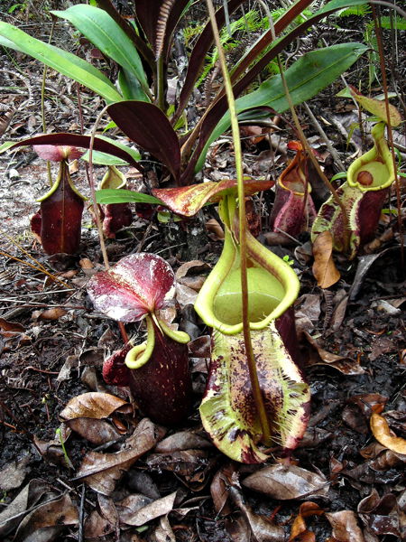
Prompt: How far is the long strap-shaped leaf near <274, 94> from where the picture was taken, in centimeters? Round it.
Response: ~61 cm

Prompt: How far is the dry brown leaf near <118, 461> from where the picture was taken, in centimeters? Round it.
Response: ~47 cm

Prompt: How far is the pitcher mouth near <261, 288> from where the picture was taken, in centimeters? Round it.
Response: ~49 cm

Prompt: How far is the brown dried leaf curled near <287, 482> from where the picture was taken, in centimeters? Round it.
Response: ~44 cm

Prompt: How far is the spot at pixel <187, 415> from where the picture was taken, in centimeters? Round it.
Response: ~50 cm

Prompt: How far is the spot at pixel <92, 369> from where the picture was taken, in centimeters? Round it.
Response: ~55 cm

